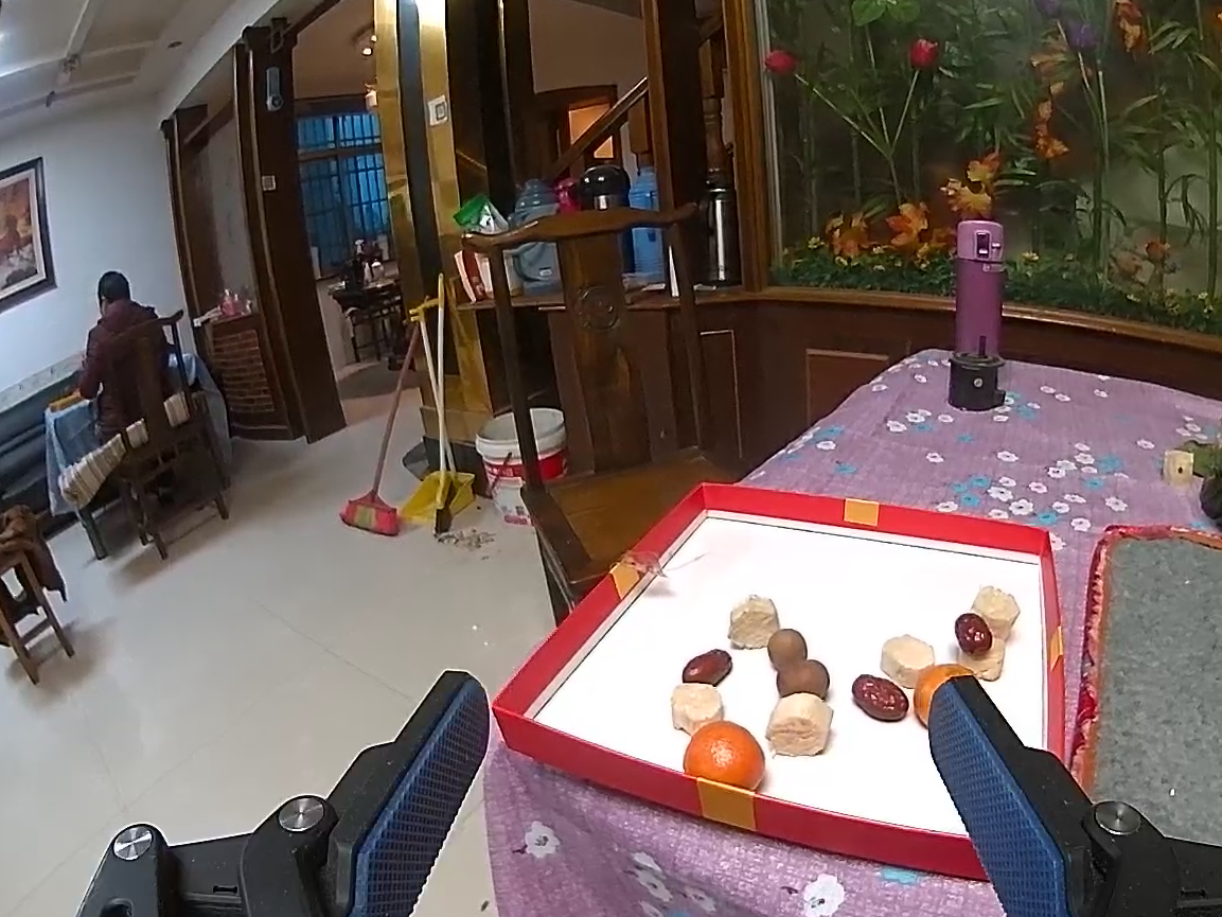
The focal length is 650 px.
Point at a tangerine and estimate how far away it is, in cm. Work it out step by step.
Location: (725, 753)
Opposite edges: (688, 743), (765, 762)
Apparent size = √((765 - 688)² + (762 - 743)²) = 79 px
Actual size ≈ 3.4 cm
Distance = focal length × actual size / apparent size = 650 × 3.4 / 79 = 28.0 cm
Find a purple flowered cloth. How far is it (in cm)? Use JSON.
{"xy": [637, 915], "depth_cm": 33.6}
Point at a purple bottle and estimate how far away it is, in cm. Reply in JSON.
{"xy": [978, 284], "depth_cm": 74.1}
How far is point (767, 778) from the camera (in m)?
0.279
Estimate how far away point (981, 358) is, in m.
0.720
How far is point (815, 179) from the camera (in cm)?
155.8
